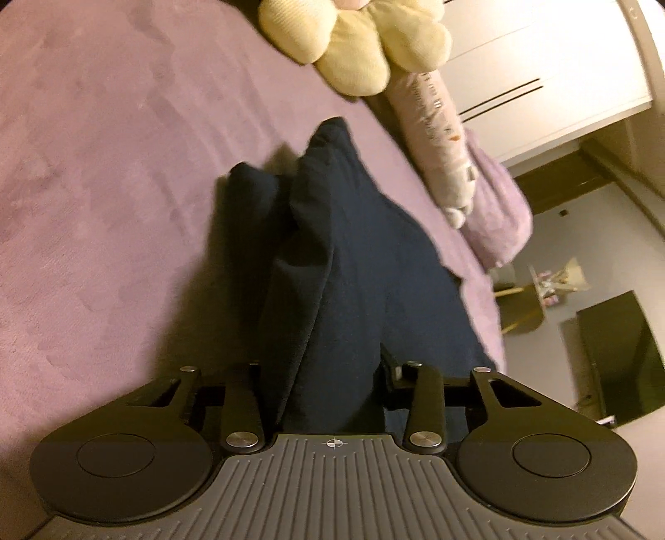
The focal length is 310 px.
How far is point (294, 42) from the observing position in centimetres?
37.2

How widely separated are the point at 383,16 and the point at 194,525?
2.315 ft

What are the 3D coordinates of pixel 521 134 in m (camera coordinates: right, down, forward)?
(1.320, -1.001, 1.759)

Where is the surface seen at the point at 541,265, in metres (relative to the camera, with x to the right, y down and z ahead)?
(1.858, -0.093, 2.372)

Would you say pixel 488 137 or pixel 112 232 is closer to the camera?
pixel 112 232

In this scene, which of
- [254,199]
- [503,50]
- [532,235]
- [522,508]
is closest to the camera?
[522,508]

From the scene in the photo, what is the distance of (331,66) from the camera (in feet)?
1.52

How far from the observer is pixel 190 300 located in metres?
0.17

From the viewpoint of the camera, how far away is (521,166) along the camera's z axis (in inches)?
127.61

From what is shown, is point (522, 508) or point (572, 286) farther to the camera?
point (572, 286)

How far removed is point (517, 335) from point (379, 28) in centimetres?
234.0

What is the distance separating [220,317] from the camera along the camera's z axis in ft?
0.59

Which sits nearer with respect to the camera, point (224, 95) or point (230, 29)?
point (224, 95)

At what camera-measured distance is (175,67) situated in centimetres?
20.3

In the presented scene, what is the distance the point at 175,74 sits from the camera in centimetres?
20.2

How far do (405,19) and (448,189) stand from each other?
16.30 inches

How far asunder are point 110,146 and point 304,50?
37.9cm

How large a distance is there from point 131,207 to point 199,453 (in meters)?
0.15

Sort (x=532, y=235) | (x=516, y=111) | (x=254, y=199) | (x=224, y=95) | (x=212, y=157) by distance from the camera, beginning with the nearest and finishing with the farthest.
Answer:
1. (x=254, y=199)
2. (x=212, y=157)
3. (x=224, y=95)
4. (x=516, y=111)
5. (x=532, y=235)

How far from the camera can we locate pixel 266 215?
0.589 ft

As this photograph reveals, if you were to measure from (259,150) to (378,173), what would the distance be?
10.82 inches

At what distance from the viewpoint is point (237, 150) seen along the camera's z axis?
0.24 m

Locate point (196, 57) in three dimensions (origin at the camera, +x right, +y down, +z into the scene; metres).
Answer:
(-0.137, -0.215, 0.230)
